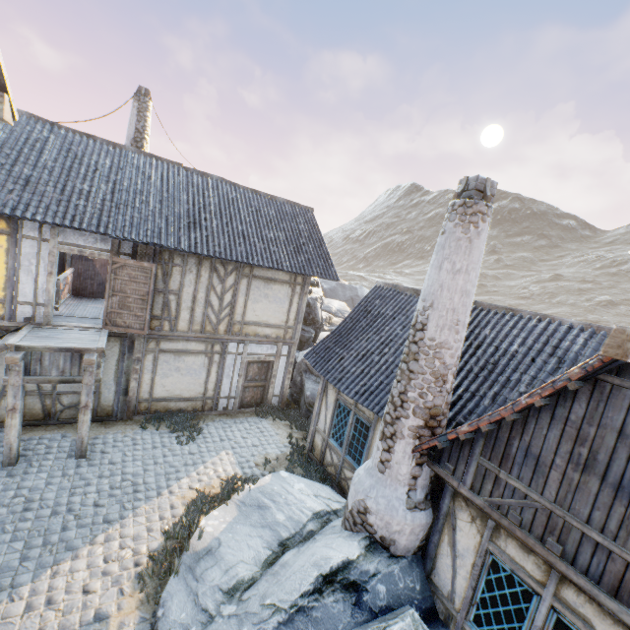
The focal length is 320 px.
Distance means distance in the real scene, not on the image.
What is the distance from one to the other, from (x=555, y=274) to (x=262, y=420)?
70785 mm

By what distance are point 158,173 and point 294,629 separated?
1264cm

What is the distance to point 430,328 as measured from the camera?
5.52 meters

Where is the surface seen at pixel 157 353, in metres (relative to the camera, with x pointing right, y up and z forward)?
(-5.21, -1.29, 10.46)

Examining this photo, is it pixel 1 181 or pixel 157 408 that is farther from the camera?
pixel 157 408

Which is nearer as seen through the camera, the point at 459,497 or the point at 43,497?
the point at 459,497

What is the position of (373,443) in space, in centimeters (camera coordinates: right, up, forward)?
(149, -327, 802)

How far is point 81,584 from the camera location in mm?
5430

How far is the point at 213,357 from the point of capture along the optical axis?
37.5 feet

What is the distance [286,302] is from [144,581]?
8.78m

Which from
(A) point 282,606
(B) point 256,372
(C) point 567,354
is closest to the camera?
(A) point 282,606

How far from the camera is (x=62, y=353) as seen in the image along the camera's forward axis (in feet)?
25.1

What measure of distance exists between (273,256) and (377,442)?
24.6 feet

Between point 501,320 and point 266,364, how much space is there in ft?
27.7

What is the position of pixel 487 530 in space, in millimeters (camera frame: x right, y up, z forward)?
(2652, -3302, 4836)

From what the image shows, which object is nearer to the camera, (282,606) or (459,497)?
(282,606)

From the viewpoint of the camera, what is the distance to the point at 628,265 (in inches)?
2381

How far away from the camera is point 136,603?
5.31m

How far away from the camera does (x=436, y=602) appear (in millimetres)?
5465

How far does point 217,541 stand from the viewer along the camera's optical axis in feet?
20.9

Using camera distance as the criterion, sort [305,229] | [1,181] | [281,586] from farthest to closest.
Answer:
[305,229]
[1,181]
[281,586]

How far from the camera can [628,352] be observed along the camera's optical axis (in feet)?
10.00

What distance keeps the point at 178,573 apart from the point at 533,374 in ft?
24.5
